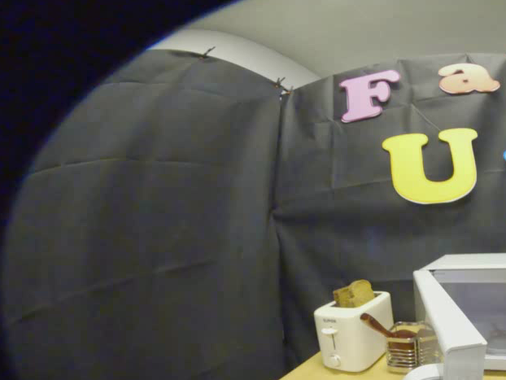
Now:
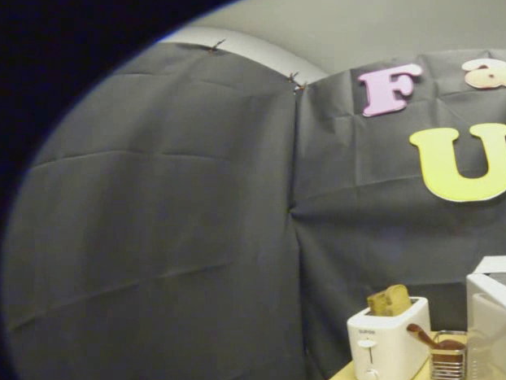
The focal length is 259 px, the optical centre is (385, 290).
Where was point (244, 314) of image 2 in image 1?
[228, 306]
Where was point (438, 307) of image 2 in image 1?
[401, 301]
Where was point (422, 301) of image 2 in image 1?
[384, 295]
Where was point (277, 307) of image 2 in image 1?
[258, 300]
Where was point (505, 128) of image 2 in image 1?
[472, 133]
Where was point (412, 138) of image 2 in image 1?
[385, 144]
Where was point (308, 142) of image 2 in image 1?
[290, 147]
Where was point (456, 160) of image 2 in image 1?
[424, 164]
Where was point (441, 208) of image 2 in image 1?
[409, 210]
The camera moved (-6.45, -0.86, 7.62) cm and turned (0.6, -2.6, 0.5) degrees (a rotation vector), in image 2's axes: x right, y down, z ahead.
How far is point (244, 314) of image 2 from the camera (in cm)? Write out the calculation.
Same point in image 1: (228, 306)
Lens distortion: too large to triangulate
Estimated depth ~ 70.9 cm
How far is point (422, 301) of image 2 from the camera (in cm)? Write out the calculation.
Same point in image 1: (384, 295)
Lens distortion: small
Without the rotation = (384, 295) rotated by (-0.6, 2.6, -0.5) degrees = (396, 298)
Shift in x = 396 - 422 = -26 px
Pixels from centre = 396 - 385 = 11 px
Depth = (focal length * move right - pixels from centre * move ahead) / shift = (259 * (-6.45) - 11 * 7.62) / (-26) = (-1670.55 - 83.82) / (-26) = -1754.37 / (-26) = 67.5 cm
